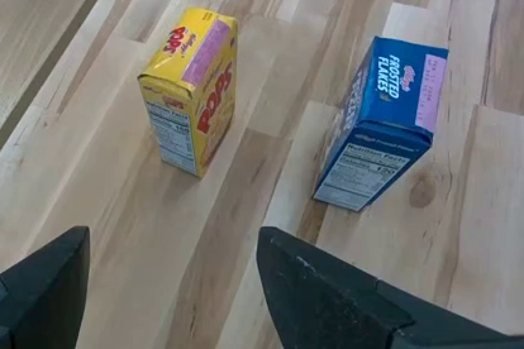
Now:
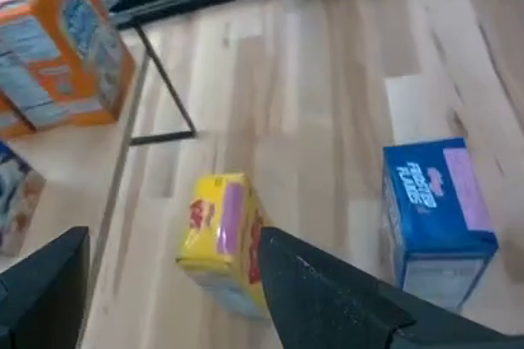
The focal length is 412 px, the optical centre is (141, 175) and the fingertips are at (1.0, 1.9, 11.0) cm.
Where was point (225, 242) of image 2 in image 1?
[194, 72]
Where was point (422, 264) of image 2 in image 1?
[357, 151]
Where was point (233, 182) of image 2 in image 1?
[222, 21]
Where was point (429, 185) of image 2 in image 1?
[400, 79]
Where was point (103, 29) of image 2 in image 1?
out of view
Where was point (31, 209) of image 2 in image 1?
out of view
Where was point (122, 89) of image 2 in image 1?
out of view
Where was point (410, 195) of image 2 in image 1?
[380, 82]
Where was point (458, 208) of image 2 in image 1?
[415, 104]
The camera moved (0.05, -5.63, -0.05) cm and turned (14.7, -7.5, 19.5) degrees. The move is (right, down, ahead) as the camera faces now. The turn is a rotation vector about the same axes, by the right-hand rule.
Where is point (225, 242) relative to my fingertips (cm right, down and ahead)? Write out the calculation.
Same point in image 1: (194, 72)
Lens distortion: small
Without the rotation = (194, 72) rotated by (-14.7, 7.5, -19.5) degrees = (227, 156)
Parallax in y = 156 - 242 = -86 px
Pixels from centre = 156 - 175 = -19 px
Depth = (focal length * move down - pixels from centre * move ahead) / parallax = (412 * (-5.63) - (-19) * (-0.05)) / (-86) = (-2319.56 - 0.95) / (-86) = -2320.51 / (-86) = 27.0 cm
Right of the camera = (x - centre x) * depth / focal length = (225 - 141) * 27.0 / 412 = 5.5 cm
Down from the camera = (y - centre y) * depth / focal length = (242 - 175) * 27.0 / 412 = 4.4 cm
From the fingertips = (right, down, depth) - fingertips = (5.5, 4.4, 27.0) - (1.0, 1.9, 11.0) = (4.5, 2.5, 16.0) cm
Between the fingers? no
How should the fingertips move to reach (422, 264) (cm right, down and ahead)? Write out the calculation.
Same point in image 1: (357, 151)
Lens distortion: small
Without the rotation = (357, 151) rotated by (-14.7, 7.5, -19.5) degrees = (425, 171)
Parallax in y = 171 - 264 = -93 px
Pixels from centre = 171 - 175 = -4 px
Depth = (focal length * move down - pixels from centre * move ahead) / parallax = (412 * (-5.63) - (-4) * (-0.05)) / (-93) = (-2319.56 - 0.2) / (-93) = -2319.76 / (-93) = 24.9 cm
Right of the camera ≈ 17.2 cm
Down from the camera ≈ 5.5 cm
From the fingertips = (right, down, depth) - fingertips = (17.2, 5.5, 24.9) - (1.0, 1.9, 11.0) = (16.2, 3.6, 13.9) cm
Between the fingers? no
